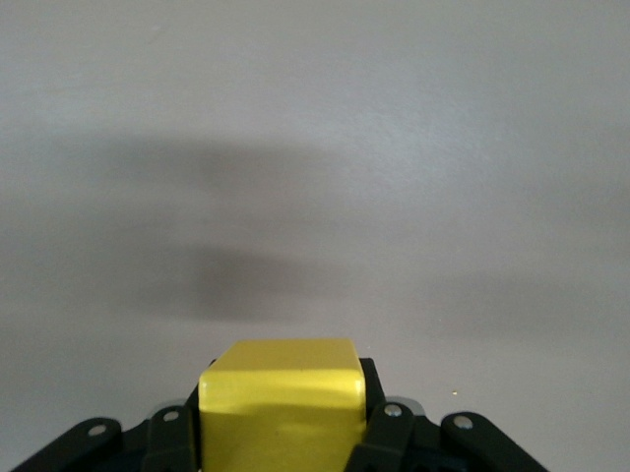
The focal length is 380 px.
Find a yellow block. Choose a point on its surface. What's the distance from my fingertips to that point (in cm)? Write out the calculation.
Where the fingertips would meet: at (292, 376), depth ≈ 16.4 cm
Yellow block: at (283, 402), depth ≈ 11.4 cm
Forward = object depth − fingertip depth = 11.4 − 16.4 = -5.0 cm
Right of the fingertips ≈ 0.0 cm
Down from the fingertips ≈ -1.0 cm
Total distance = √(forward² + right² + down²) = √((-5.0)² + 0.0² + (-1.0)²) = 5.1 cm
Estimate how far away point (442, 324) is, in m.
0.317
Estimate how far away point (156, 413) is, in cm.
11.5
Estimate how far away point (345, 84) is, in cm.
27.5
